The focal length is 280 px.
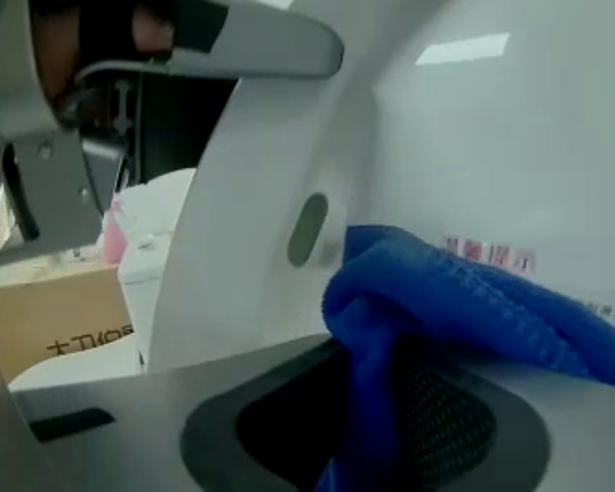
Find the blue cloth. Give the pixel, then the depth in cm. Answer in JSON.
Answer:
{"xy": [462, 319], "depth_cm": 8.4}

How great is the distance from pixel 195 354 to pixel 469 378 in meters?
0.158

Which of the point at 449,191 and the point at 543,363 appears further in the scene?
the point at 449,191

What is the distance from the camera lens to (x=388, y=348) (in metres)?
0.097

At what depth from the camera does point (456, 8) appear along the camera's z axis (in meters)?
0.079

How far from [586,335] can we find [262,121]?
0.160 metres

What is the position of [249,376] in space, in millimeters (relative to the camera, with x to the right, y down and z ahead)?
(-17, 35, 76)

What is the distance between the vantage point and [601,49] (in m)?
0.042

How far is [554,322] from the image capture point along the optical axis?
0.071 m

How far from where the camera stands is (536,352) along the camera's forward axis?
0.068m

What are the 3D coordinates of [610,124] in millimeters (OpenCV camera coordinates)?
(85, -32, 45)

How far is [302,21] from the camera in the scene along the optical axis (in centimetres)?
9.5

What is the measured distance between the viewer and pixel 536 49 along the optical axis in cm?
5.9

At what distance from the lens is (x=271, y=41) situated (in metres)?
0.096

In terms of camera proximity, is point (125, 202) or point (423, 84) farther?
point (125, 202)

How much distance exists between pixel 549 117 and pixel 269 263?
145 millimetres

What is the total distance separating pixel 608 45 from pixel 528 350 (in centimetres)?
10.3

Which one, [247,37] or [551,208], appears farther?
[247,37]
